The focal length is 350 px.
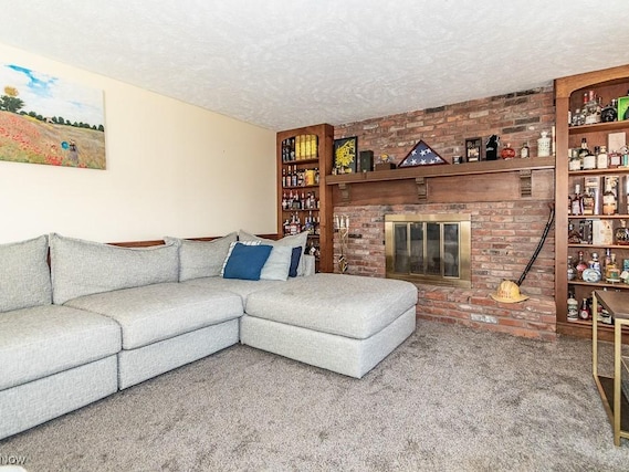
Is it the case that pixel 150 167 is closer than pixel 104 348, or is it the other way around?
pixel 104 348

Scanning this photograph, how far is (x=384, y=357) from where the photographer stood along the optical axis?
251cm

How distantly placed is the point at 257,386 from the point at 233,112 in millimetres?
2936

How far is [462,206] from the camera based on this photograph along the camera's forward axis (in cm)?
366

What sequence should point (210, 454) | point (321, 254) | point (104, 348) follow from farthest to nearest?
point (321, 254), point (104, 348), point (210, 454)

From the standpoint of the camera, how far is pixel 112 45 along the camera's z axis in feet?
7.91

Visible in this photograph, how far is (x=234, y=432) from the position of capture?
1689 millimetres

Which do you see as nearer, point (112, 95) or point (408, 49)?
point (408, 49)

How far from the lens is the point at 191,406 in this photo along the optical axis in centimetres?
193

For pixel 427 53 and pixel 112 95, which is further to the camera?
pixel 112 95

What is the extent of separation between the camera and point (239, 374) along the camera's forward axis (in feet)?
7.63

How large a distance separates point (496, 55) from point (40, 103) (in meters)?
3.38

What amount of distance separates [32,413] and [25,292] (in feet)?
2.83

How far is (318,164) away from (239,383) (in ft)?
10.1

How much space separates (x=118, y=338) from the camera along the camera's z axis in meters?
2.04

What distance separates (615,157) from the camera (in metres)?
2.90

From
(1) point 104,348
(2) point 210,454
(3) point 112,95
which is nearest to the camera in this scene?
(2) point 210,454

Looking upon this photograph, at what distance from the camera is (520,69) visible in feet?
9.19

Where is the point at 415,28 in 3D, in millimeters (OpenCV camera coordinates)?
(639, -1319, 2206)

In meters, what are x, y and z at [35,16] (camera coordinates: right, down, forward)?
(-1.63, -1.29, 2.07)

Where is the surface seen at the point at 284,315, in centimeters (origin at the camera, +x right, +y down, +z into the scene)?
(-21, 57, 251)

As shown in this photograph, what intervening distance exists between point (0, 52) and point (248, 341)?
8.65ft

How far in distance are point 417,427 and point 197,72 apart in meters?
2.93
